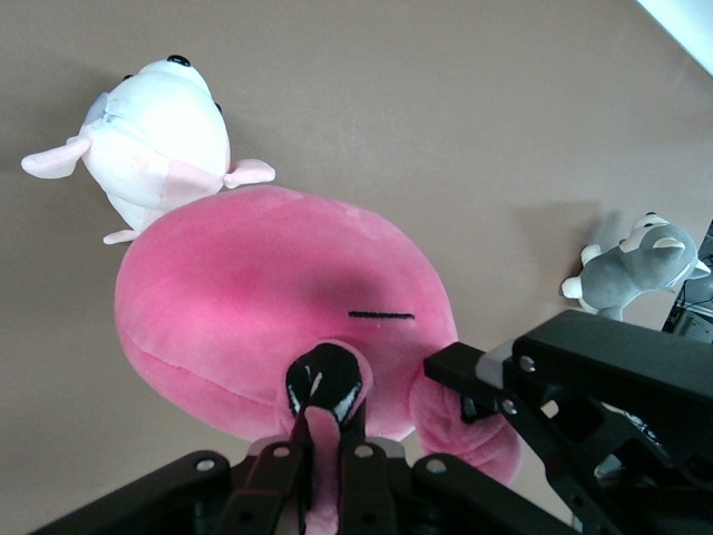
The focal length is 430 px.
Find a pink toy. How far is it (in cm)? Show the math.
Location: (248, 278)
Edges: (199, 417), (444, 295)
Apparent size = √((444 - 199)² + (417 - 295)²) = 274 px
Actual size ≈ 12.1 cm
Distance from the camera = focal length · actual size / apparent size = 430 · 12.1 / 274 = 19.0 cm
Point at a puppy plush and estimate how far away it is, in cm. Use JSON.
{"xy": [657, 256], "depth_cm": 67.9}
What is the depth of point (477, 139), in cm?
60.8
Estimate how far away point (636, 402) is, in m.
0.14
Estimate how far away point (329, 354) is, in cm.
14.8
